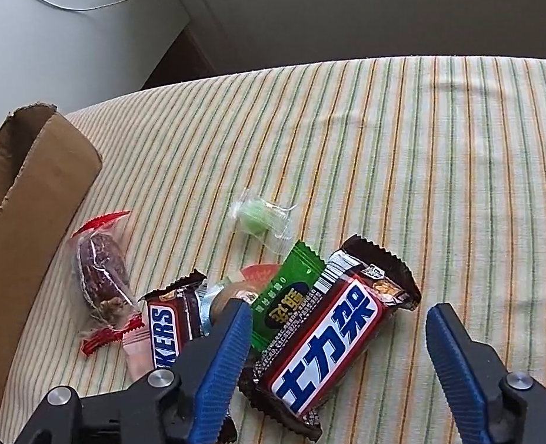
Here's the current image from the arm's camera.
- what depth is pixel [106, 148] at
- 0.284 metres
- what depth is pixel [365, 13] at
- 0.530 metres
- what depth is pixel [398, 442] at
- 0.112 metres
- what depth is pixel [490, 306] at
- 0.120 metres
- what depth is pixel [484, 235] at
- 0.133 metres
